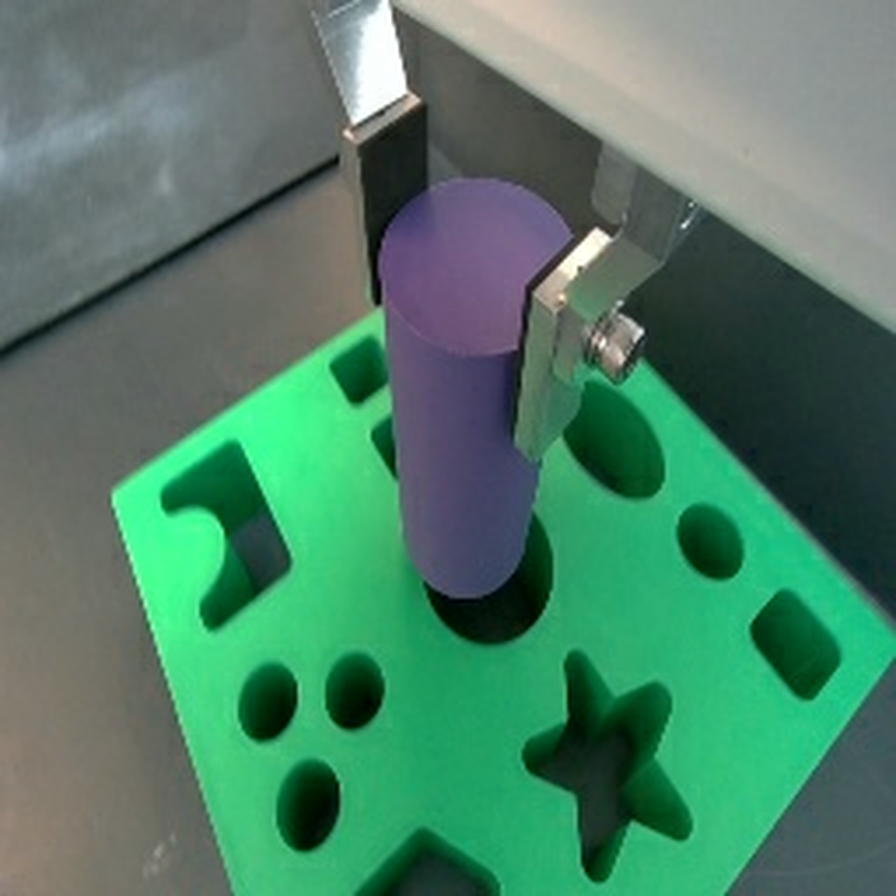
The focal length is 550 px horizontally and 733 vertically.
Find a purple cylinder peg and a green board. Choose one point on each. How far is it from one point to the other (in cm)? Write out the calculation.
Purple cylinder peg: at (460, 260), depth ≈ 13.5 cm
Green board: at (673, 603), depth ≈ 21.1 cm
Difference in the image plane ≈ 11.8 cm
Depth difference = 21.1 - 13.5 = 7.6 cm
Distance = √(difference in the image plane² + depth difference²) = √(11.8² + 7.6²) = 14.0 cm
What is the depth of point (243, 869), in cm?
17.6
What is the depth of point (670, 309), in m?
0.302
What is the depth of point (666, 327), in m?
0.308
